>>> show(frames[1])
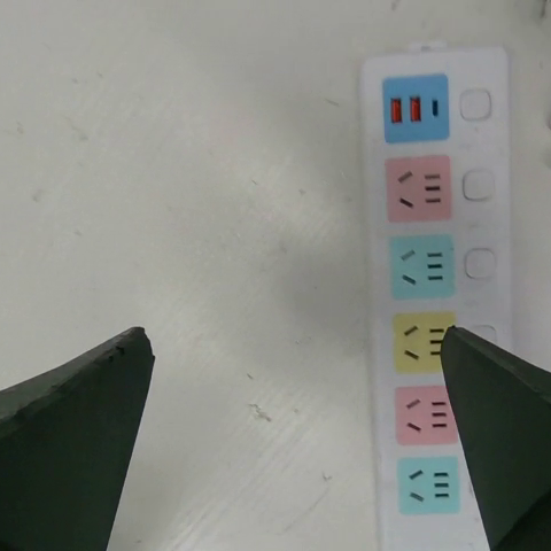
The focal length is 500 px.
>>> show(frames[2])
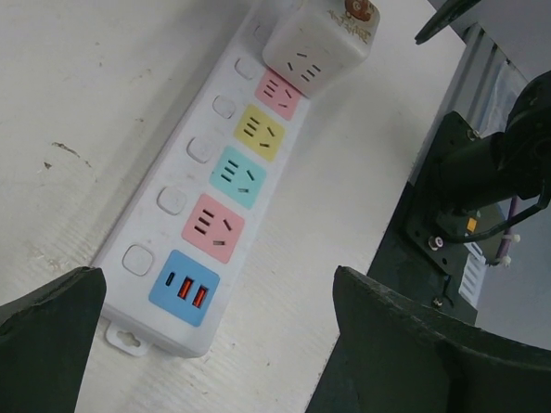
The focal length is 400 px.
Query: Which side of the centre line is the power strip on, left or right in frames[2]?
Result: Left.
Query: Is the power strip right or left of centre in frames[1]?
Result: Right.
